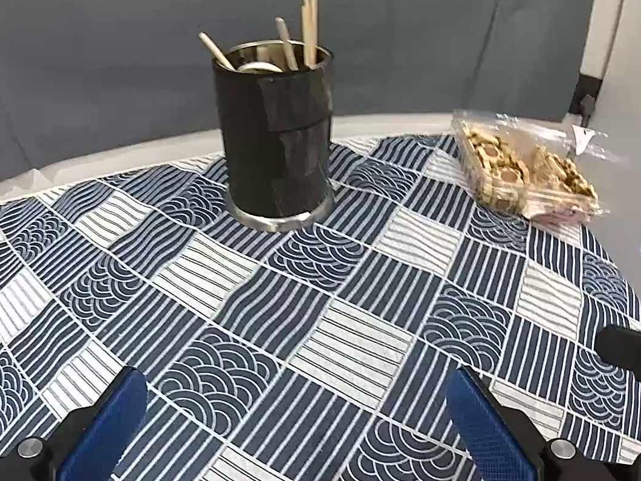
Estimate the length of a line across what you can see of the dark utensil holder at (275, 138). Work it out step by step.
Actual span ≈ 9.5 cm
Edges: (224, 148), (330, 136)
Span in pixels = √((330 − 224)² + (148 − 136)²) = 107 px
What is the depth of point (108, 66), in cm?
37.9
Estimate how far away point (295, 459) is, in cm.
22.5
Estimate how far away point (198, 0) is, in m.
0.343
